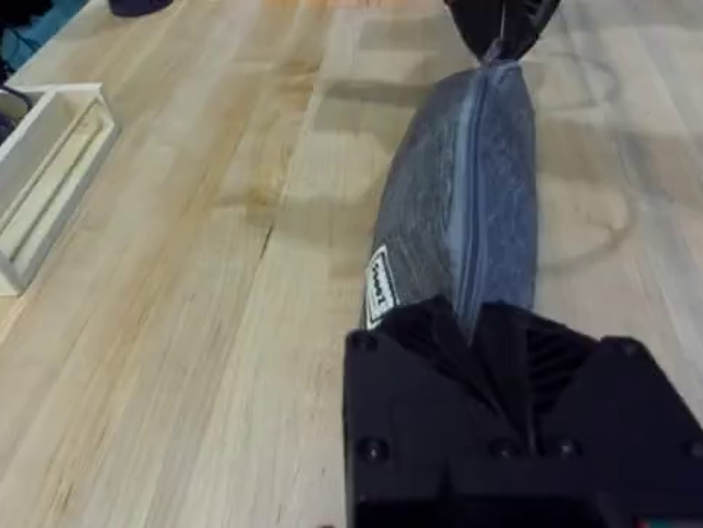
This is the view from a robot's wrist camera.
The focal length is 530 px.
distance from pixel (71, 46) to pixel (659, 346)? Report lengths in centimetres. Return JSON. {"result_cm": 60.7}
Compared with pixel (71, 46), is pixel (633, 55) closer to the camera? Return JSON. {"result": true}
What's the depth to pixel (53, 191)? Report lengths in centimetres. Return JSON. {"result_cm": 36.9}
How much distance separates the camera from pixel (18, 396)? Report lengths in centimetres. Return JSON. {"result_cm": 27.2}
Depth estimate for pixel (659, 346), please. Report lengths in centimetres. Return JSON. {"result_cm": 27.1}
Compute the depth of pixel (54, 129) in camera coordinates. Report lengths in centimetres. Return JSON. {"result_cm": 40.0}
Less than 100 cm from the camera: is that where pixel (563, 68) is? Return JSON. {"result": true}
